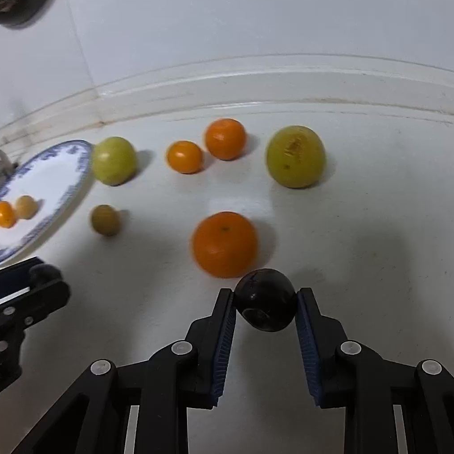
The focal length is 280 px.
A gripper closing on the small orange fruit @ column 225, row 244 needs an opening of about 41 mm.
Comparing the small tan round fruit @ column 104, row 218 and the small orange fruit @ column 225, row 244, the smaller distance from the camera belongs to the small orange fruit.
